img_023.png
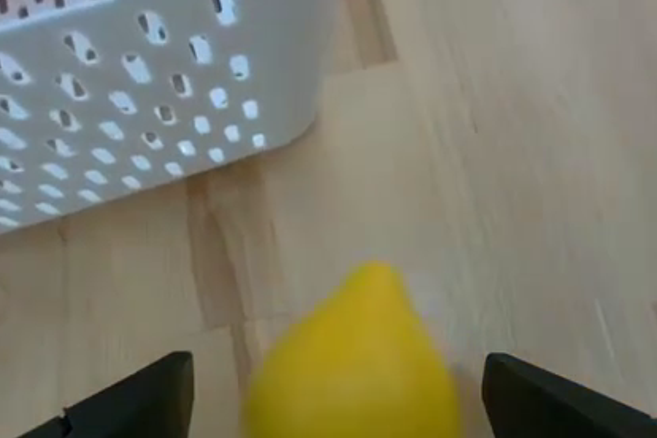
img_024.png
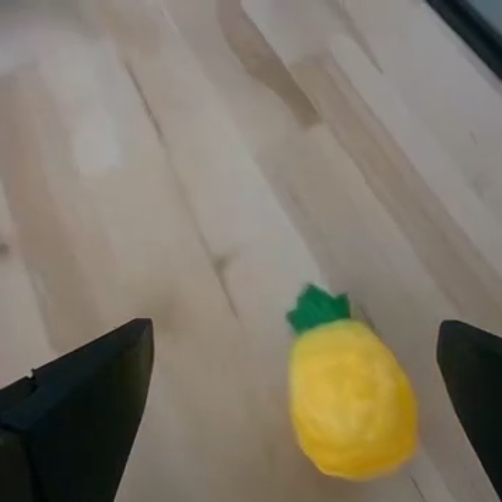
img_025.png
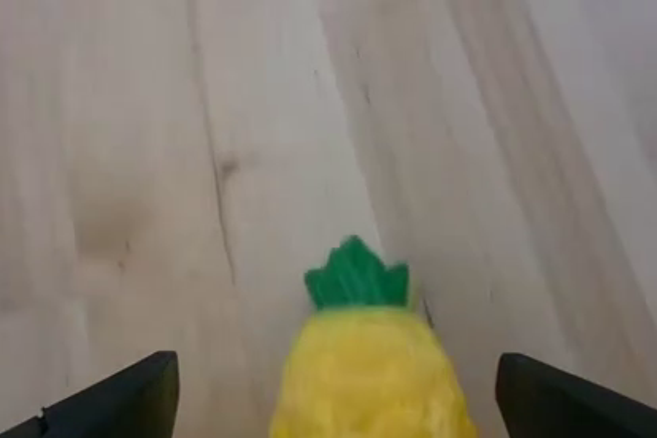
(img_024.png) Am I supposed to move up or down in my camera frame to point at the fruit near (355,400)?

down

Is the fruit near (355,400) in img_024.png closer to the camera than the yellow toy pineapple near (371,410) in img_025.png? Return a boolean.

false

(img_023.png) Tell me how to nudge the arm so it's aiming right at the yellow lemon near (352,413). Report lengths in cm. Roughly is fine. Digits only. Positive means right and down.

0, 1

